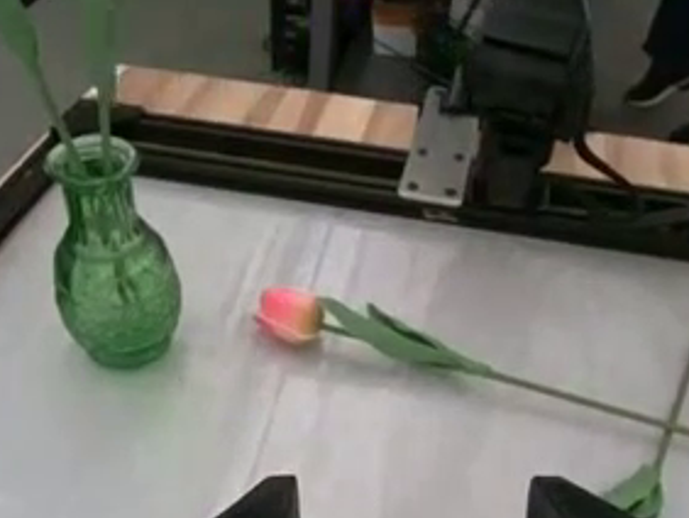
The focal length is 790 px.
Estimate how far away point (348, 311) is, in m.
0.503
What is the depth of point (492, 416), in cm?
48.5
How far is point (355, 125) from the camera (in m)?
0.711
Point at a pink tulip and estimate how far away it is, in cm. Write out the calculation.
Position in the image: (289, 313)
Edge pixels: (260, 309), (320, 321)
Apparent size = sqrt((320 - 260)**2 + (321 - 309)**2) = 61 px
Real size ~ 3.9 cm
Distance = focal length * real size / apparent size = 790 * 3.9 / 61 = 50.5 cm
